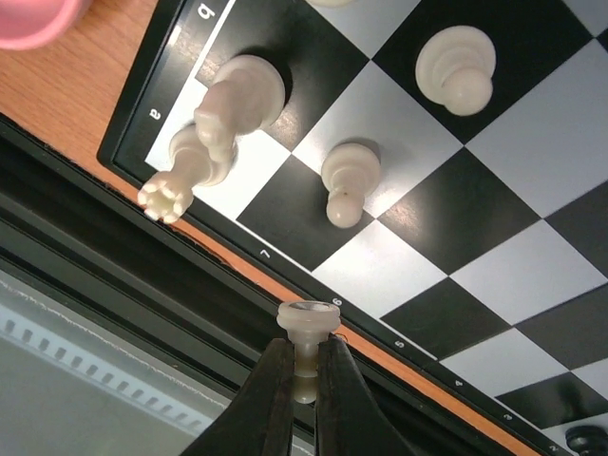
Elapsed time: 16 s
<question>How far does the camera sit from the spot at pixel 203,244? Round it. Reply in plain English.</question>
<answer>Roughly 0.15 metres.</answer>
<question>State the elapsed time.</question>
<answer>16 seconds</answer>
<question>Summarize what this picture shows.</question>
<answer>Seen from above, a dark gripper holds a pale piece near the edge of a black and white chessboard with several other off-white chess pieces on it.</answer>
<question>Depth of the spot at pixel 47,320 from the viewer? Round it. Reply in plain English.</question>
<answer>It's 0.21 metres away.</answer>
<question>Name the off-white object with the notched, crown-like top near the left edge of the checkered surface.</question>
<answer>A rook chess piece</answer>
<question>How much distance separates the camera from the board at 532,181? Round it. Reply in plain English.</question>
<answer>0.09 metres.</answer>
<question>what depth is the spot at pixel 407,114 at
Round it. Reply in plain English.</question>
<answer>It's 0.09 metres away.</answer>
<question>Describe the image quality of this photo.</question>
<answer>The photo is somewhat soft and grainy, but the main objects are still easy to make out.</answer>
